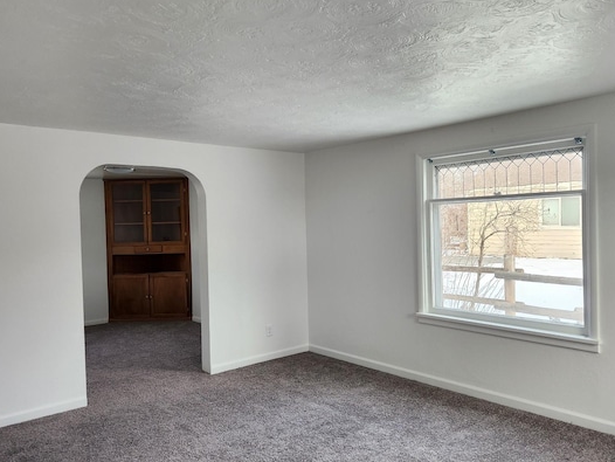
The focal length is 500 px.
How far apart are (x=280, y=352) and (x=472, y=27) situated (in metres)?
4.03

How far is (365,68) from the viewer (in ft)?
8.31

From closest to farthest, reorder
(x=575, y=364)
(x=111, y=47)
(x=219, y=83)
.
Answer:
(x=111, y=47) → (x=219, y=83) → (x=575, y=364)

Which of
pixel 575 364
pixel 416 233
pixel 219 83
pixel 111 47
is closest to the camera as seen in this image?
pixel 111 47

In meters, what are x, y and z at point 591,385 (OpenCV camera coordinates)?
(1.90, 1.03, 3.28)

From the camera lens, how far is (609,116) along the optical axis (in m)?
3.17

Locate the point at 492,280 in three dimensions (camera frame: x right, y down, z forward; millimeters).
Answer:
(1498, 397, 3985)

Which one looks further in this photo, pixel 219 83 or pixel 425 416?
pixel 425 416

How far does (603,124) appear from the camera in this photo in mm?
3194

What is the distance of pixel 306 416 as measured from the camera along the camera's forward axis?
3677 millimetres

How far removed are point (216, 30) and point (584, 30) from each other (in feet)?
5.04

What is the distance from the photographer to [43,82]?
2.69 meters

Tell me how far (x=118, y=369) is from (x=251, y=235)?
191cm

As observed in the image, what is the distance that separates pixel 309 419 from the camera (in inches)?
143

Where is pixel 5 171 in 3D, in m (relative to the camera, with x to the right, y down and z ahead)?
(-2.20, -0.43, 3.70)

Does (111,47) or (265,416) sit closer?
(111,47)

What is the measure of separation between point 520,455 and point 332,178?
10.2 feet

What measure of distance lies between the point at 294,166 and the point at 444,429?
3.12 metres

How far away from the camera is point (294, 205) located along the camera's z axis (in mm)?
5467

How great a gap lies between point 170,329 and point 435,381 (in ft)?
13.1

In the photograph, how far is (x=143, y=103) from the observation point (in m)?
3.18

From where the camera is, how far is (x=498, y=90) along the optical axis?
302cm

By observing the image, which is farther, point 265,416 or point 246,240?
point 246,240
